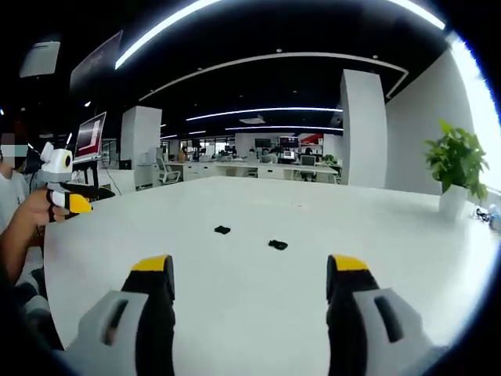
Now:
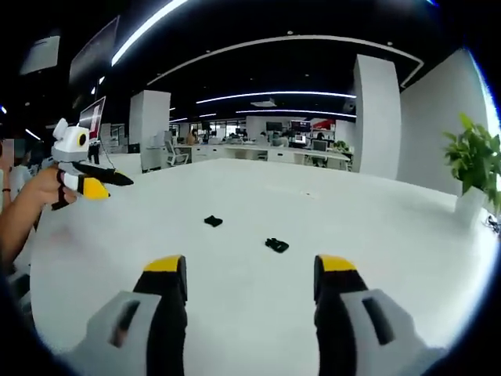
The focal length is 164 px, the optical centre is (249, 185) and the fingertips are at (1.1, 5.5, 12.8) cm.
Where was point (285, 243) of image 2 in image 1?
[284, 243]
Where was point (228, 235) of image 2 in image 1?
[235, 240]
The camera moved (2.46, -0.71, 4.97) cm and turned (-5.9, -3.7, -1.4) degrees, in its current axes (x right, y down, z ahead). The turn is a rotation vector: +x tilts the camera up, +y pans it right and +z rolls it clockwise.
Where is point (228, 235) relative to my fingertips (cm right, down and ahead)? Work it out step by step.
Match in image 1: (235, 240)
Lens distortion: small
With the camera's turn undone = (235, 240) rotated by (5.9, 3.7, 1.4) degrees = (245, 221)
Parallax in x = 245 - 228 = 17 px
Pixels from centre = 245 - 249 = -4 px
Depth = (focal length · move right - pixels from centre · move ahead) / parallax = (164 · 2.46 - (-4) · 4.97) / 17 = (403.44 - (-19.88)) / 17 = 423.32 / 17 = 24.9 cm
Right of the camera ≈ -3.4 cm
Down from the camera ≈ 7.8 cm
From the fingertips = (right, down, depth) - fingertips = (-3.4, 7.8, 24.9) - (1.1, 5.5, 12.8) = (-4.5, 2.3, 12.1) cm
Between the fingers? no
